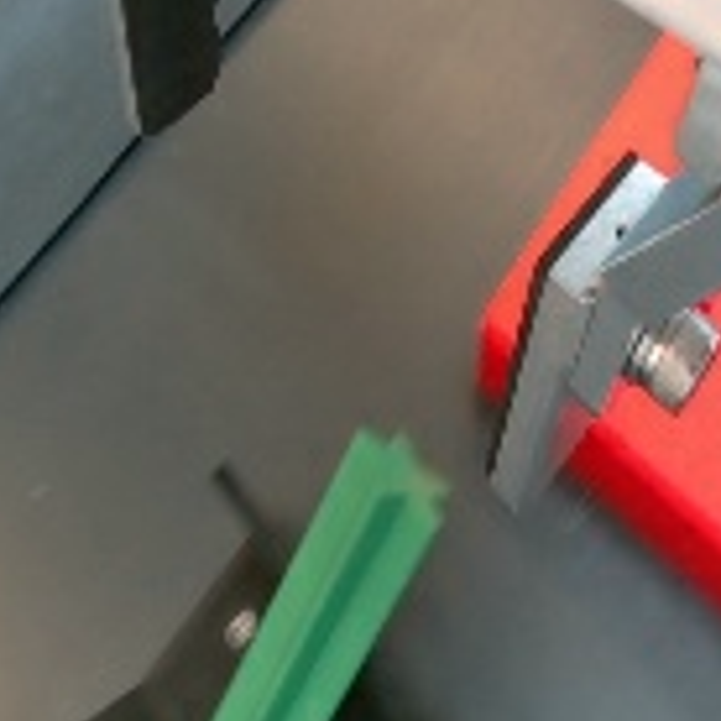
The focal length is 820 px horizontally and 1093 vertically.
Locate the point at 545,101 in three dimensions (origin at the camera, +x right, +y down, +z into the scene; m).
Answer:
(0.091, -0.096, 0.417)

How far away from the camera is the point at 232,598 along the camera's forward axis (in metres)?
0.354

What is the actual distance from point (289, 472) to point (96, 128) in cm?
17.4

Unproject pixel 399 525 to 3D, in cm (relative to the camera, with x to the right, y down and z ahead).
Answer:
(1.2, 3.9, 25.4)

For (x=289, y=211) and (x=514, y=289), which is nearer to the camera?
(x=514, y=289)

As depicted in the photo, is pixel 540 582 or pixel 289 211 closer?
pixel 540 582

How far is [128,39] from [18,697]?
289 millimetres

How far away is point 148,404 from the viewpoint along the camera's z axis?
0.392 m

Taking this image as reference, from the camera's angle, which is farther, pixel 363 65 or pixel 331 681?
pixel 363 65

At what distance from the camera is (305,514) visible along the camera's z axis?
36.9 centimetres

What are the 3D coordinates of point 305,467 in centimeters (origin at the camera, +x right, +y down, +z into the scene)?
(-2.6, 3.7, 37.6)

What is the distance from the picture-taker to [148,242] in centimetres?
41.8

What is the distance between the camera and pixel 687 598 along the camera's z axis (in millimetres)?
344

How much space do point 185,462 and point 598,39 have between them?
260mm

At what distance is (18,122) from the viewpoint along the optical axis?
15.91 inches

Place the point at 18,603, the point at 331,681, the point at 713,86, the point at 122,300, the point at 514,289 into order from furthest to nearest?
the point at 122,300, the point at 18,603, the point at 514,289, the point at 331,681, the point at 713,86

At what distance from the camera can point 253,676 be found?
0.944 ft

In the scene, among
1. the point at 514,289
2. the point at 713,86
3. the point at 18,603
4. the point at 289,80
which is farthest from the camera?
the point at 289,80

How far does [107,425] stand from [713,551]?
0.882 ft

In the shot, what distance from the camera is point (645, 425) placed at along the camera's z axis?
31.5 centimetres

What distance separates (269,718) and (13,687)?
15.3 centimetres

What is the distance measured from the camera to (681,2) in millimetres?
78
